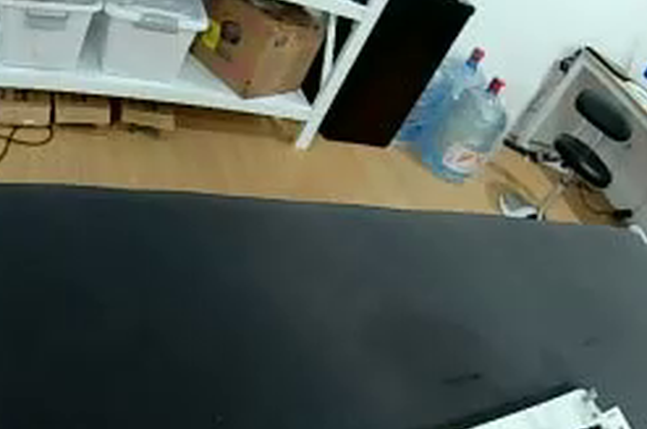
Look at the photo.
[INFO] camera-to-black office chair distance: 198.1 centimeters
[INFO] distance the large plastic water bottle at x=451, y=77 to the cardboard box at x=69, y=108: 143.2 centimeters
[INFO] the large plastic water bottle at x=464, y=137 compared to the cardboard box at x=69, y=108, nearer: the cardboard box
